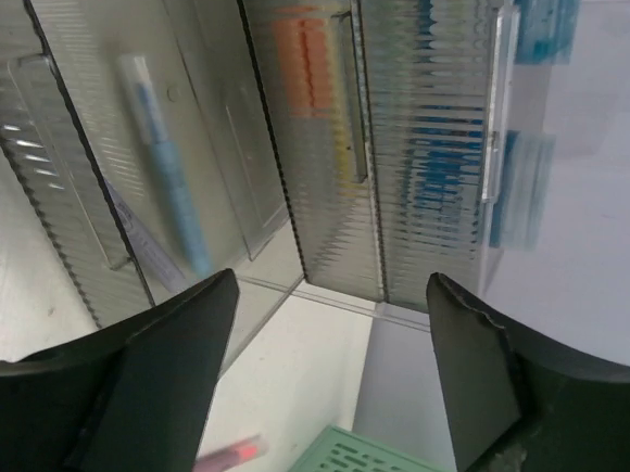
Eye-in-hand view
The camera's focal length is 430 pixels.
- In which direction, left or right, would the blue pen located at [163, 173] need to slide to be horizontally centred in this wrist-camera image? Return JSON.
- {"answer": "right"}
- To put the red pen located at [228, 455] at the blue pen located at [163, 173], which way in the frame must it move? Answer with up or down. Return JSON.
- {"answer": "up"}
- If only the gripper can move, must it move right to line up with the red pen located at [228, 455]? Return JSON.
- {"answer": false}
